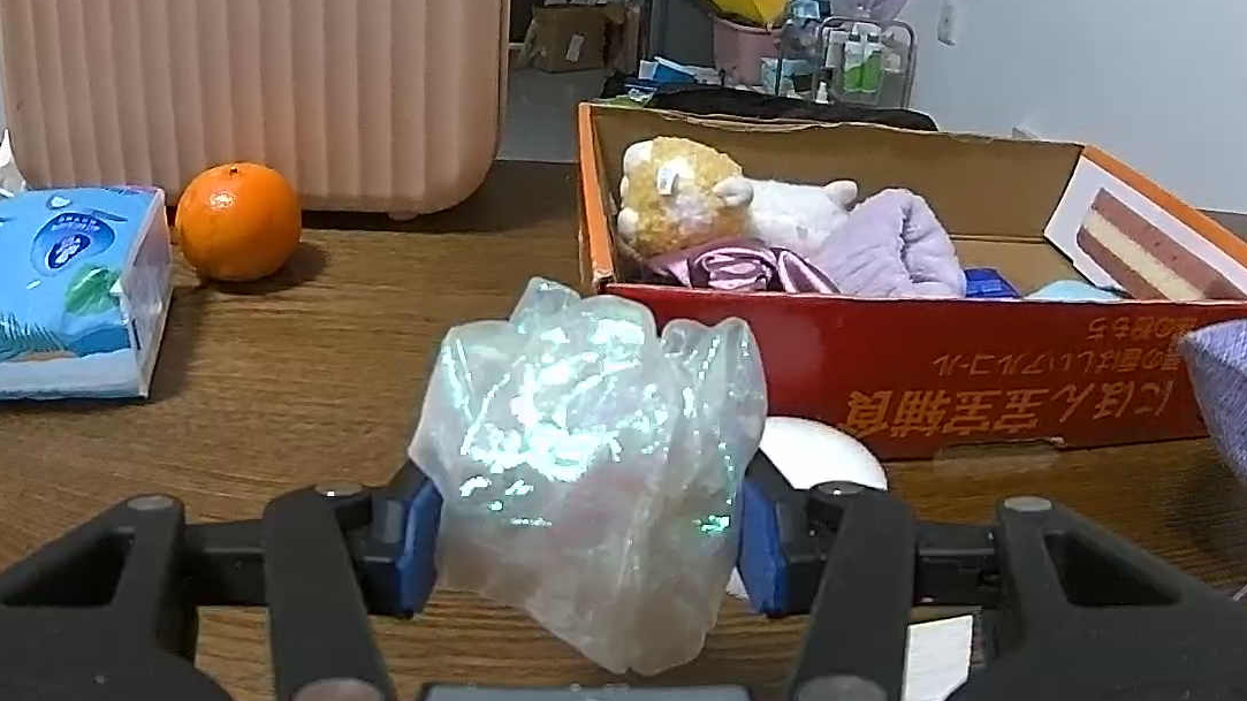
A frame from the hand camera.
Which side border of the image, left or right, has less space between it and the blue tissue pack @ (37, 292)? left
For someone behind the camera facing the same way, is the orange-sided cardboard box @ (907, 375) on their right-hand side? yes
